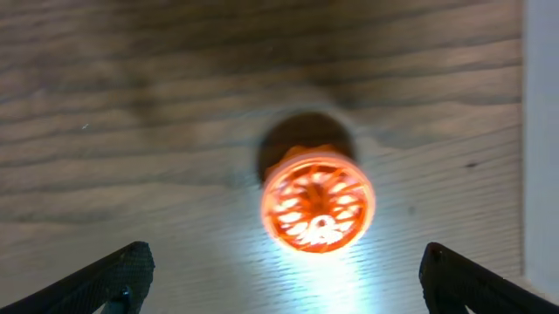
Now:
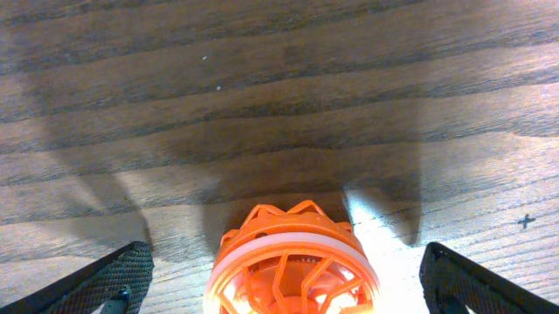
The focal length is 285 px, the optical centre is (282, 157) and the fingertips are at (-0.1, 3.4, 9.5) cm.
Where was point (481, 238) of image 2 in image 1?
[441, 178]
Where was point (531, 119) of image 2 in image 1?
[469, 94]
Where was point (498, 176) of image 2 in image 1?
[451, 131]
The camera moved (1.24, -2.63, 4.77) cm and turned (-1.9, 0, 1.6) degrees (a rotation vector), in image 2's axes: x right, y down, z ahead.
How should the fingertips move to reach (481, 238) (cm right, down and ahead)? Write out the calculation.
Same point in image 1: (441, 178)
Lens distortion: small
Without the rotation = (441, 178) rotated by (1.9, 0, -1.6) degrees = (441, 164)
Shift in y = 164 - 238 = -74 px
Pixels from centre = 164 - 157 = 7 px
Depth = (focal length · move down - pixels from centre · move ahead) / shift = (285 · (-2.63) - 7 · 4.77) / (-74) = (-749.55 - 33.39) / (-74) = -782.94 / (-74) = 10.6 cm
Right of the camera = (x - centre x) · depth / focal length = (481 - 282) · 10.6 / 285 = 7.4 cm
Down from the camera = (y - centre y) · depth / focal length = (238 - 157) · 10.6 / 285 = 3.0 cm
From the fingertips = (right, down, depth) - fingertips = (7.4, 3.0, 10.6) - (-0.1, 3.4, 9.5) = (7.5, -0.4, 1.1) cm
Is that point where the fingertips would close? no
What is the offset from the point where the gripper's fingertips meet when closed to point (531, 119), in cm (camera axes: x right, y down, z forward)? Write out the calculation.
Same point in image 1: (469, 94)
Lens distortion: small
Without the rotation = (469, 94) rotated by (1.9, 0, -1.6) degrees = (469, 79)
Shift in x = 469 - 531 = -62 px
Pixels from centre = 469 - 282 = 187 px
Depth = (focal length · move right - pixels from centre · move ahead) / shift = (285 · 1.24 - 187 · 4.77) / (-62) = (353.4 - 891.99) / (-62) = -538.59 / (-62) = 8.7 cm
Right of the camera = (x - centre x) · depth / focal length = (531 - 282) · 8.7 / 285 = 7.6 cm
Down from the camera = (y - centre y) · depth / focal length = (119 - 157) · 8.7 / 285 = -1.2 cm
From the fingertips = (right, down, depth) - fingertips = (7.6, -1.2, 8.7) - (-0.1, 3.4, 9.5) = (7.7, -4.6, -0.8) cm
Is that point where the fingertips would close? no
